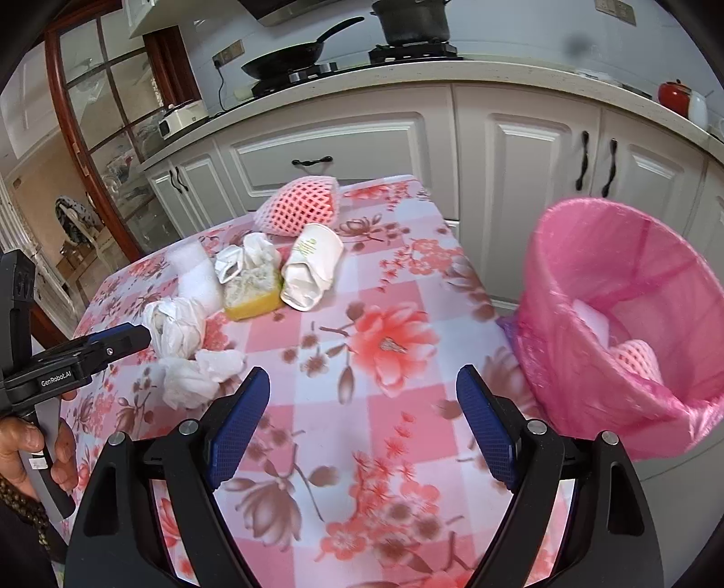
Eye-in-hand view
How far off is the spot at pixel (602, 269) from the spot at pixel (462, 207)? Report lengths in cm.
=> around 39.0 cm
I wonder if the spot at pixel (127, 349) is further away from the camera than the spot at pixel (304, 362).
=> no
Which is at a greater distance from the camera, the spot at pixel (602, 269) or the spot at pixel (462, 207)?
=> the spot at pixel (462, 207)
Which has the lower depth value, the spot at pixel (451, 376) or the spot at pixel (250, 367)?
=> the spot at pixel (451, 376)
